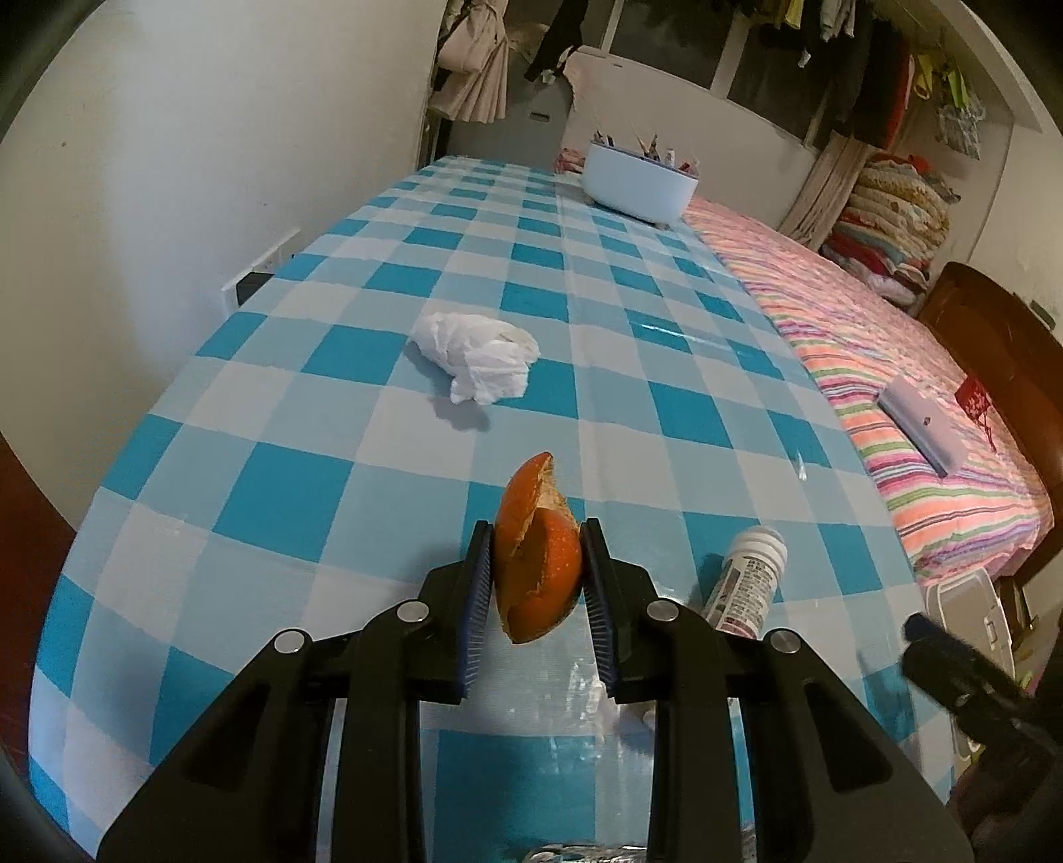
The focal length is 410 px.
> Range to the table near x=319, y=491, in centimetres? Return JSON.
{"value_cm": 17.2}
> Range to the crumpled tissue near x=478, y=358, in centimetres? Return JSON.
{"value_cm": 21.0}
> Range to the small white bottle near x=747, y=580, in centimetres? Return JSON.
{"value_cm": 15.4}
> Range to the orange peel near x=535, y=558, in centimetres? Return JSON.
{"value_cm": 10.0}
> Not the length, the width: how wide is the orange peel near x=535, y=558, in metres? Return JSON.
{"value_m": 0.024}
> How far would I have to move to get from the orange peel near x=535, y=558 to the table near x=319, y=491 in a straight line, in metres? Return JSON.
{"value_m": 0.124}
